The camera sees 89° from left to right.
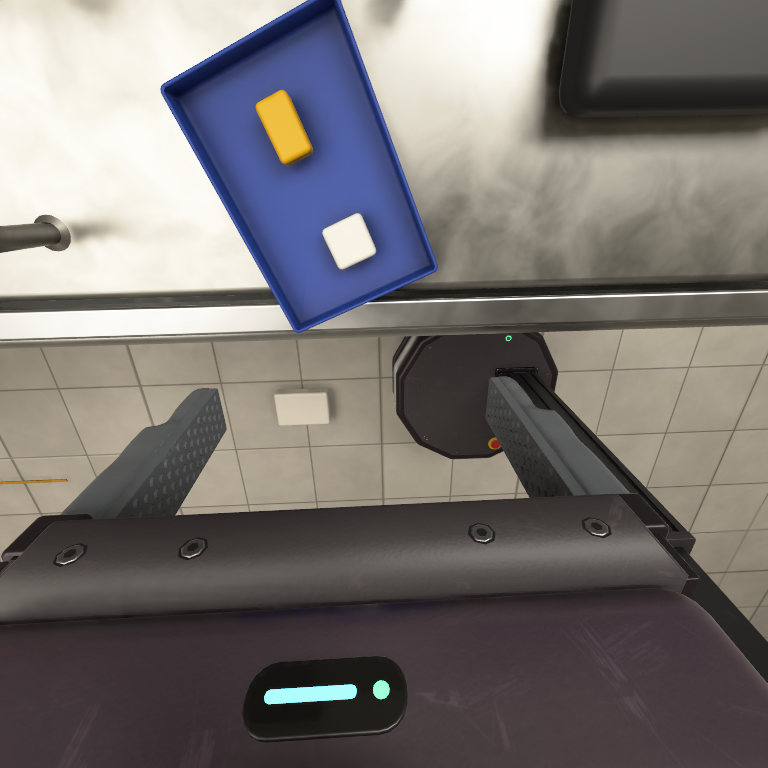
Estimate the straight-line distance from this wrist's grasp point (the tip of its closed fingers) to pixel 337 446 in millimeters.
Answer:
1475

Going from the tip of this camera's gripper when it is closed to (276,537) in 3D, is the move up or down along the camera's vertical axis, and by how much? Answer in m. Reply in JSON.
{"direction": "down", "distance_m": 0.019}

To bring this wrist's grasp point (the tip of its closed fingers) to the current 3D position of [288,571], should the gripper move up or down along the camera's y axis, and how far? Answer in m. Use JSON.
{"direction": "down", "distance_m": 0.022}

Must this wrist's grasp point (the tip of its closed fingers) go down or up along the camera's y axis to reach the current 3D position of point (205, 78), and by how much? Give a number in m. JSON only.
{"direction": "up", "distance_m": 0.235}

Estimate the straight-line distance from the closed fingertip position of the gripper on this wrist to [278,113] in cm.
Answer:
24.7

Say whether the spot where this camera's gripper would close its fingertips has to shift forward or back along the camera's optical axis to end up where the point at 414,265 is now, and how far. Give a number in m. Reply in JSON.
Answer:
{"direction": "forward", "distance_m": 0.188}

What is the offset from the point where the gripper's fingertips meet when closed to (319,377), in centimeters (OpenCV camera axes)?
(-23.2, -3.3, 130.3)

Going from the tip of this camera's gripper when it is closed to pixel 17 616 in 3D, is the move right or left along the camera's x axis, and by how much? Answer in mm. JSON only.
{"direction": "left", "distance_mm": 42}

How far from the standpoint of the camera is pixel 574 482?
10.0 cm

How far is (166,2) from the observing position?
27.3 centimetres

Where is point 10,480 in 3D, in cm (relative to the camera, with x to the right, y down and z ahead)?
(-155.5, 40.2, 161.5)

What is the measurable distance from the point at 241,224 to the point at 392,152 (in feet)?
0.441

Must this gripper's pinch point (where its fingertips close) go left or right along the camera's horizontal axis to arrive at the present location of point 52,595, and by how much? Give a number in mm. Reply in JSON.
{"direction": "left", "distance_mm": 39}

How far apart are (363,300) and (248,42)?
7.64 inches

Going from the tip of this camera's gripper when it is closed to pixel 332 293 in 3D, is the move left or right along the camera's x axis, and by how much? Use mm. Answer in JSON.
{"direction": "left", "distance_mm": 36}

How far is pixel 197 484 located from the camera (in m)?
1.662

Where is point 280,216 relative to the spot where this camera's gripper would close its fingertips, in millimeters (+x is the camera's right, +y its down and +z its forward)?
(-77, -151, 167)

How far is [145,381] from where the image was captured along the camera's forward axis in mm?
1445

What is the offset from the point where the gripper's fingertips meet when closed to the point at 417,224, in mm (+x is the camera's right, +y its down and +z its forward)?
(40, -143, 166)
